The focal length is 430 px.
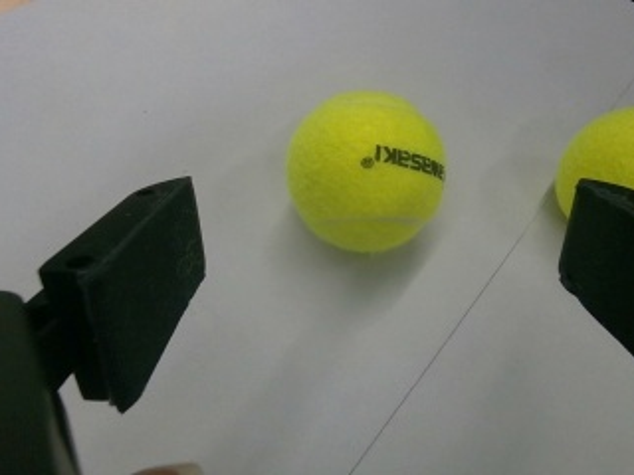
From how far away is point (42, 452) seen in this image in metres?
0.04

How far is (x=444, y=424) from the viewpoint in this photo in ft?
0.54

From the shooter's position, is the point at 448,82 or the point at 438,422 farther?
the point at 448,82

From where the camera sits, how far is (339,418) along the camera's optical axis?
0.16 m

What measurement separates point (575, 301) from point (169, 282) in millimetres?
189

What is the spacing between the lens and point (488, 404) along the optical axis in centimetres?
16.9

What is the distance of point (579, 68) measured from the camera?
0.930 feet

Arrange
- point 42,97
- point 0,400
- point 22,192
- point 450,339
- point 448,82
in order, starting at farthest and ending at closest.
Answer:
point 448,82, point 42,97, point 22,192, point 450,339, point 0,400

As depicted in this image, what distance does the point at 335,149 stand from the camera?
0.502ft

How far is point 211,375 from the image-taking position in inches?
6.59

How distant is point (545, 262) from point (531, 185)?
0.05 metres

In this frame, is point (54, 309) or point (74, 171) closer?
point (54, 309)

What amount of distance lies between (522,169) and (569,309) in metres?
0.08

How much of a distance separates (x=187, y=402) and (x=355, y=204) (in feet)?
0.31

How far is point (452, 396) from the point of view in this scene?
0.17m

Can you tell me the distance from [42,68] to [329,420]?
9.22 inches

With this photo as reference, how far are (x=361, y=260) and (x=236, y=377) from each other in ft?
0.24

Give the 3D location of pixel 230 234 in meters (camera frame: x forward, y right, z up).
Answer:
(0.199, -0.039, 0.001)

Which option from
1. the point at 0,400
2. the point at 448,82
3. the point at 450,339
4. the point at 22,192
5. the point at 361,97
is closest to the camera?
the point at 0,400

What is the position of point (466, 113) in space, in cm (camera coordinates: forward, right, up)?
(25.0, 9.0, 7.4)

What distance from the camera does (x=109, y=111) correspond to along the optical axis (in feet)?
0.75

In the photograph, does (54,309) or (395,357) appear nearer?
(54,309)

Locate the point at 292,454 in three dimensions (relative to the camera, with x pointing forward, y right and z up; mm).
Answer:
(156, -9, -78)
